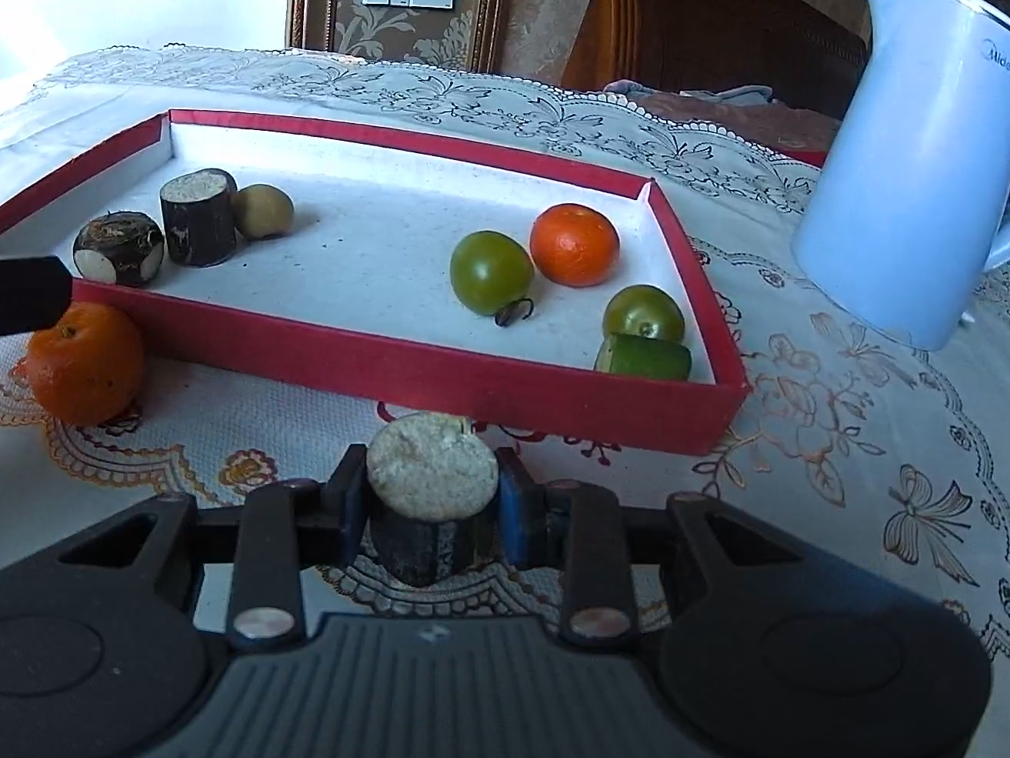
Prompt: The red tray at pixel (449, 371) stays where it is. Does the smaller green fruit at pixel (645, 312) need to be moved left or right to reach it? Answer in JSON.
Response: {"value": "left"}

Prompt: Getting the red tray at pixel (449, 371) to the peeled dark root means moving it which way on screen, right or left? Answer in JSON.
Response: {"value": "left"}

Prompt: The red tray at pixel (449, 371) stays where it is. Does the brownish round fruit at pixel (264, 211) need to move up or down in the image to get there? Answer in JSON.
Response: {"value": "down"}

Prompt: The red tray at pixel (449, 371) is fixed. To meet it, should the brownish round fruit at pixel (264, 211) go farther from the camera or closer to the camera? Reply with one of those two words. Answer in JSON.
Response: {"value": "closer"}

